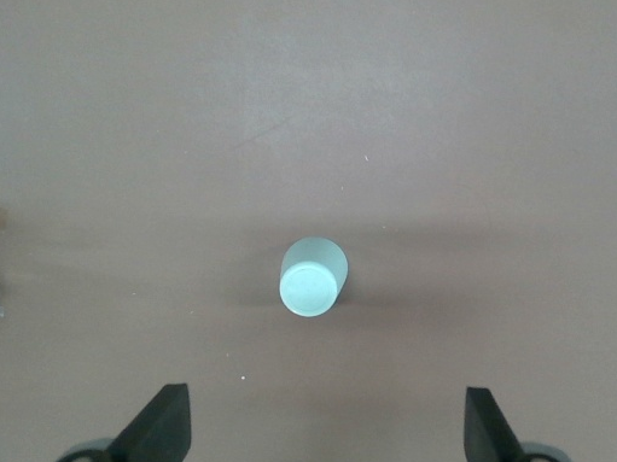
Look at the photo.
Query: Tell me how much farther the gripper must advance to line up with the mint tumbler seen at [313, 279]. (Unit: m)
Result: 0.285
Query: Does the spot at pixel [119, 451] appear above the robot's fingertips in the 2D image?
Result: no
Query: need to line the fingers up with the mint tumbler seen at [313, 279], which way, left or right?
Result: left
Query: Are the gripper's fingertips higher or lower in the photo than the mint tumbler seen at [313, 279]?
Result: lower
